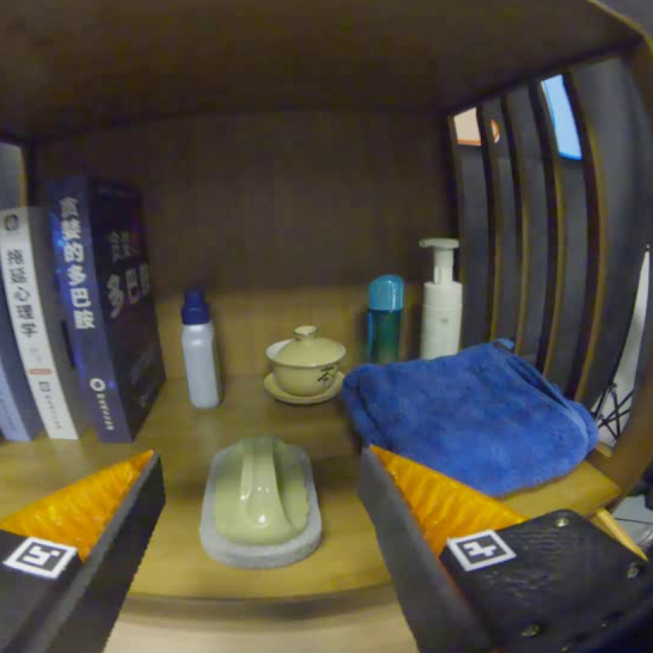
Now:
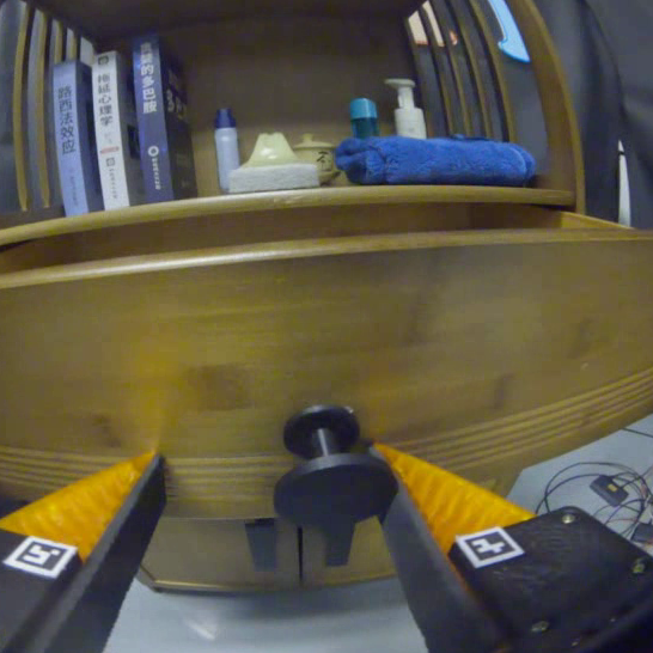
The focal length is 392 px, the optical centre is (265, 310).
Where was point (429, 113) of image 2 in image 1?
[469, 269]
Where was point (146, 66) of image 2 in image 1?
[71, 245]
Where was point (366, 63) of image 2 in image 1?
[391, 184]
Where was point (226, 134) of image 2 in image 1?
[198, 335]
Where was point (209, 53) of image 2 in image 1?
[177, 173]
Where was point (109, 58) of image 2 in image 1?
[19, 220]
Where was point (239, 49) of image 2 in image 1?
[218, 168]
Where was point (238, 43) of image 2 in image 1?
[217, 157]
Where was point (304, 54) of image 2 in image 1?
[308, 177]
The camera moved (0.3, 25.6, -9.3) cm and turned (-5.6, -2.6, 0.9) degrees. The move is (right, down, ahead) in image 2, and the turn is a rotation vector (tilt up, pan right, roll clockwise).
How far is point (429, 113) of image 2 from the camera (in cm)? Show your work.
Same point in image 1: (469, 269)
Lens distortion: too large to triangulate
Depth ≈ 48.8 cm
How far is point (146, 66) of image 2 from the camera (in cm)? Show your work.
Same point in image 1: (71, 245)
Lens distortion: too large to triangulate
Depth ≈ 37.5 cm
